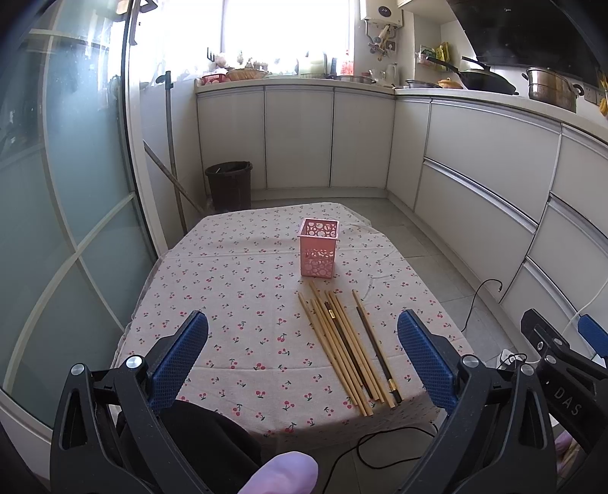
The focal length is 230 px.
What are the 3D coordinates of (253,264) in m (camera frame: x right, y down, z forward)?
(-0.114, 0.037, 0.527)

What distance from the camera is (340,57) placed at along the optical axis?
56.05 inches

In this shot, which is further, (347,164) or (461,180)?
(347,164)

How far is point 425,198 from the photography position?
1085mm

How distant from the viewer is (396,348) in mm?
341

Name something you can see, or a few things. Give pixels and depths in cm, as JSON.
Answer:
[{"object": "tabletop", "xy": [235, 304], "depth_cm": 42.3}]

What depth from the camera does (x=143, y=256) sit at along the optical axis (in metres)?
0.51

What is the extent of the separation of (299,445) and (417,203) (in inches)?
48.38

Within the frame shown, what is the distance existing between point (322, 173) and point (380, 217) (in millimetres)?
457

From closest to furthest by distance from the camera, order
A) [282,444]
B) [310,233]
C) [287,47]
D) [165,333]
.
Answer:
[282,444]
[165,333]
[310,233]
[287,47]

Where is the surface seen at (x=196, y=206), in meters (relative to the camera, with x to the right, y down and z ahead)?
(-0.396, -0.152, 0.793)

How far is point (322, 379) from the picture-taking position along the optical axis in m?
0.30

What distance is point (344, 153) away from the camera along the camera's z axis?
1364 millimetres

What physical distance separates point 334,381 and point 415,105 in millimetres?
1312

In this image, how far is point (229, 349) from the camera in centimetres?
33.8

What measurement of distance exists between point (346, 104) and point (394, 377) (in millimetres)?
1378

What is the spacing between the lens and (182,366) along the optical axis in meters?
0.08

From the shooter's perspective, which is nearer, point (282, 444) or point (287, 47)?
point (282, 444)
